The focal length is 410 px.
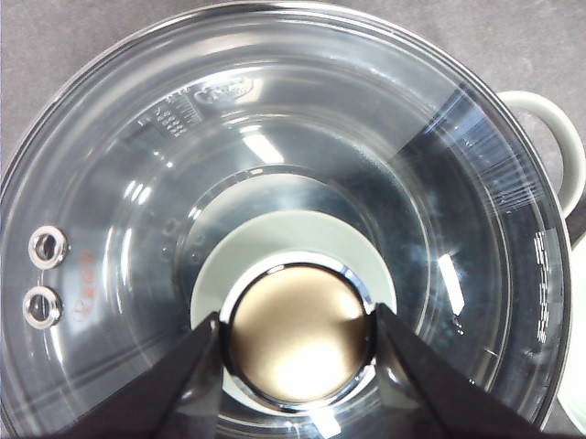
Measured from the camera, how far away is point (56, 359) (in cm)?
18.0

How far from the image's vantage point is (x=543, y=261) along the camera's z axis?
0.18 m

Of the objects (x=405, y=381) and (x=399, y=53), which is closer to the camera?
(x=405, y=381)

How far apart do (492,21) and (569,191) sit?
0.607ft

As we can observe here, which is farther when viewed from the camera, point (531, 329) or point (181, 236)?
point (181, 236)

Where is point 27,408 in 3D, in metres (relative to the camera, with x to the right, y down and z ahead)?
(-0.113, 0.077, 0.169)

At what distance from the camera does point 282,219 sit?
5.40 inches

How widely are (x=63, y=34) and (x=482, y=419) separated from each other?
34.9cm

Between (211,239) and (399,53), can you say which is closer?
(399,53)

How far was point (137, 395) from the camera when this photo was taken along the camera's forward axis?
0.08 m

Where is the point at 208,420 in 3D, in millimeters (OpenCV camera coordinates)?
(-24, 51, 105)

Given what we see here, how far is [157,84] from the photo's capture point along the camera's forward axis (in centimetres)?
17.5

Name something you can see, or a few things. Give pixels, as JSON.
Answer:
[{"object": "glass lid", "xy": [164, 183]}]

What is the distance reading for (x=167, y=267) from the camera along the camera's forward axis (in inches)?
10.30

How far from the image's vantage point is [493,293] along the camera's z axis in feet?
0.66

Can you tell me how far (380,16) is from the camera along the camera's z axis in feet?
1.04

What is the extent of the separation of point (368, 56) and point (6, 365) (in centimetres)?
19.5

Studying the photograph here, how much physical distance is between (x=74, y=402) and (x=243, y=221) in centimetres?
13.4
